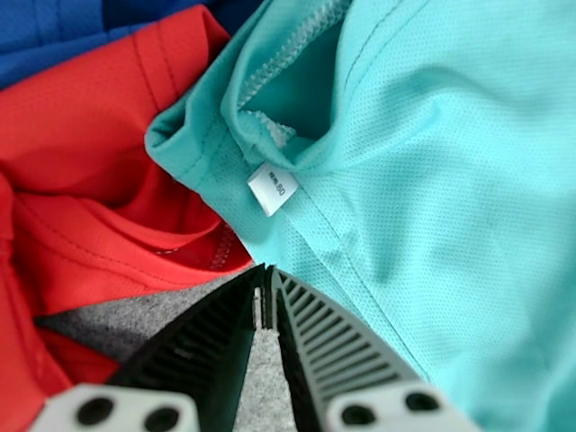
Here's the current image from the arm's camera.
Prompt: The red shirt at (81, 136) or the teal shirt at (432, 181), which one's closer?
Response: The red shirt.

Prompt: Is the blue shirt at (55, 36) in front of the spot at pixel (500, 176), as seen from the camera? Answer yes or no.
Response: Yes.

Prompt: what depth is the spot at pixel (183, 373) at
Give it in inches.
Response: Approximately 3.4 in.

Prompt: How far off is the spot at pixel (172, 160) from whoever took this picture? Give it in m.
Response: Approximately 0.103 m.

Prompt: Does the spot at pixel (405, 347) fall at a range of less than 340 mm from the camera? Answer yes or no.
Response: Yes.

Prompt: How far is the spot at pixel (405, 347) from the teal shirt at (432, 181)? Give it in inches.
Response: Approximately 2.5 in.

